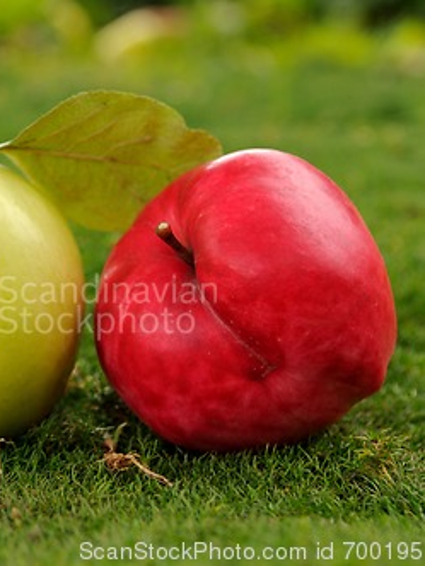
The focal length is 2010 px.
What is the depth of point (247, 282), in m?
0.488
